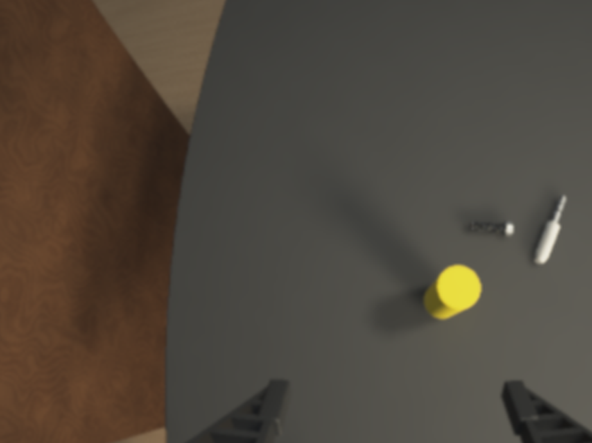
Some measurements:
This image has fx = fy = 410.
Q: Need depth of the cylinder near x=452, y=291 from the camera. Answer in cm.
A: 23.4 centimetres
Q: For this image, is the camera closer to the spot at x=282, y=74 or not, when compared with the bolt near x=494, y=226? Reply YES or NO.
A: NO
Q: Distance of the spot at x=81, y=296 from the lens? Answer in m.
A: 0.536 metres
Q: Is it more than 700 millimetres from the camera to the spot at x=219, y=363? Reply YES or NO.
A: NO
